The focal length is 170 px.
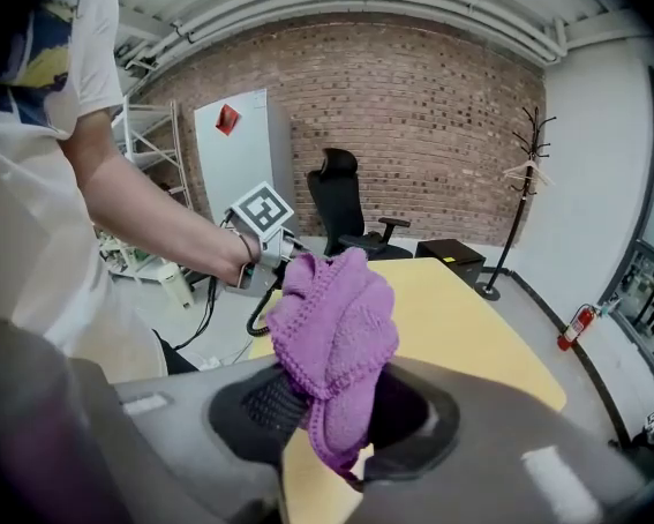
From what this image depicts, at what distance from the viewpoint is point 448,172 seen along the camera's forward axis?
4.136ft

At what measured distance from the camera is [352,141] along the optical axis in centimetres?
127.8

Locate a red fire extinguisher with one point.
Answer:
(573,323)

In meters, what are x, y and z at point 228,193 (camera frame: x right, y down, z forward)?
(-0.640, -0.448, 1.023)

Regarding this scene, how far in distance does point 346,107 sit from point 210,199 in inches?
49.21

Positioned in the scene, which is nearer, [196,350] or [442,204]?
[196,350]

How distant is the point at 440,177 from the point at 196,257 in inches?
69.69

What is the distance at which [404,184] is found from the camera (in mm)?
1389

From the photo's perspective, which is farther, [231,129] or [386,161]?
[386,161]

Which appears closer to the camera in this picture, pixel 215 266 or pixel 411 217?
pixel 215 266

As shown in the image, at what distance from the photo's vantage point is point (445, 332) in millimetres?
325

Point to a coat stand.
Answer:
(526, 196)

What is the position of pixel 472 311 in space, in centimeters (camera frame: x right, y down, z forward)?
(38.8, 13.0, 37.1)

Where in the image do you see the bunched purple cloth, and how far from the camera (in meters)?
(337, 323), 0.082 meters

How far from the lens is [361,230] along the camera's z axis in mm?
1310

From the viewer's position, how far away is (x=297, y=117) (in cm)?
122.1

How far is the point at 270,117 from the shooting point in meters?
0.83

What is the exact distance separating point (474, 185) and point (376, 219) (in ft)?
3.36

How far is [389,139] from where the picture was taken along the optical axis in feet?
4.01

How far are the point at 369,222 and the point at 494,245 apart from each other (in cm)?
150.8
